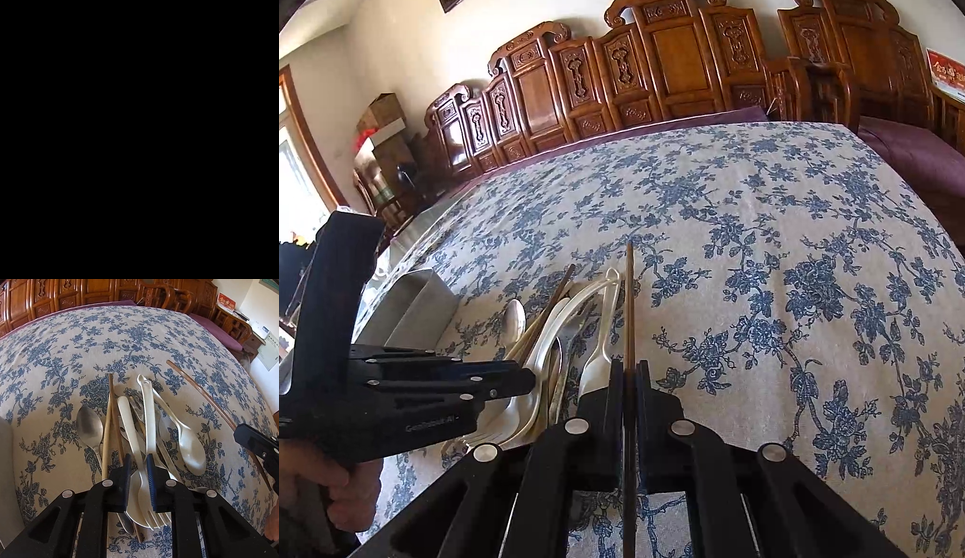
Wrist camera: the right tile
The real-world distance between the spot at column 863, row 289 and the spot at column 734, row 157 is approximately 281 mm.
Seen from the camera, the spot at column 713, row 261 lies at a depth of 237 mm.
The spot at column 759, row 173 sits 327 mm from the camera.
The spot at column 552, row 136 is at a depth of 1312 mm.
The picture puts the spot at column 863, row 289 at a depth of 165 mm.
